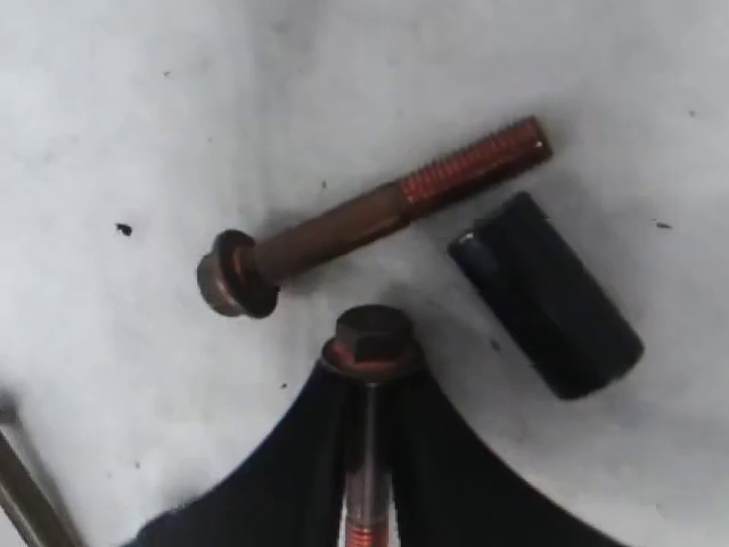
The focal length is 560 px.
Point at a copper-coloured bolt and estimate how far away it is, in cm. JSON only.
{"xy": [242, 274], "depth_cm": 11.2}
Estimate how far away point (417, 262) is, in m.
0.115
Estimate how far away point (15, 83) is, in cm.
13.7
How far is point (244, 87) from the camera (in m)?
0.118
